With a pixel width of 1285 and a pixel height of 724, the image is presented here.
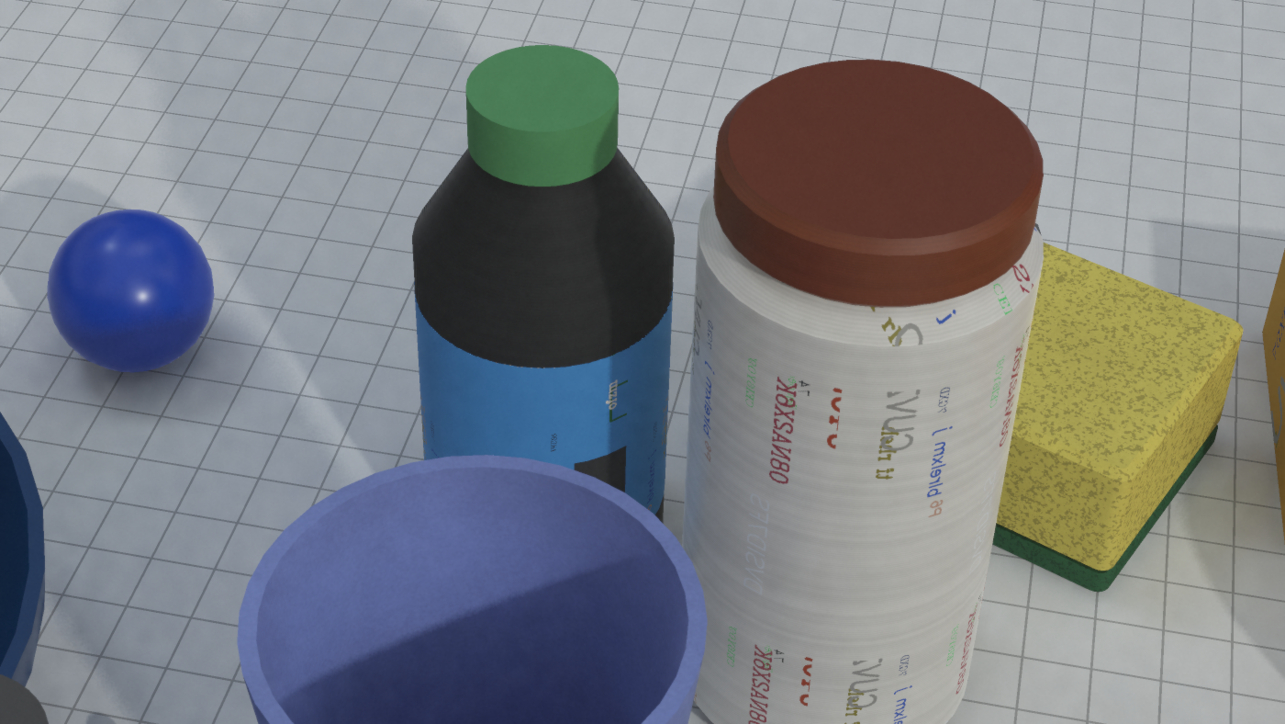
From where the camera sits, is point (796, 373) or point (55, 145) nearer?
point (796, 373)

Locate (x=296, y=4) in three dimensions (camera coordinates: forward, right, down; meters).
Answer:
(0.686, -0.106, -0.109)

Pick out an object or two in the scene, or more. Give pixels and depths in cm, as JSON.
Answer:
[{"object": "jar", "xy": [854, 389], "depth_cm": 39.4}, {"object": "bottle", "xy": [546, 281], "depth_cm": 44.3}]

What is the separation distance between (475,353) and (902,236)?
0.363 ft

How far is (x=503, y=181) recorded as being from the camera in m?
0.441

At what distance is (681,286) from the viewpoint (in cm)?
58.8

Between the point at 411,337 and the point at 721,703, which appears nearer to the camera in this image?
the point at 721,703

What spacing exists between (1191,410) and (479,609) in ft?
0.620

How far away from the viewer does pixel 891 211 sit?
0.383m

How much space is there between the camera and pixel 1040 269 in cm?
40.4

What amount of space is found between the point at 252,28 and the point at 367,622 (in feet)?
1.056

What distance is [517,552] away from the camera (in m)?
0.397

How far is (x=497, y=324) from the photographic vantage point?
17.60 inches

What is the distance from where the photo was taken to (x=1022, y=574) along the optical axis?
0.513m

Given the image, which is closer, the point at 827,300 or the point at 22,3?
the point at 827,300

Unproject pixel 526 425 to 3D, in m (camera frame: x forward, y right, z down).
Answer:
(0.463, -0.024, 0.013)

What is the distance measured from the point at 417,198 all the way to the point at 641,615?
0.252m

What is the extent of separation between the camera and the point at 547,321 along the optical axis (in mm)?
445
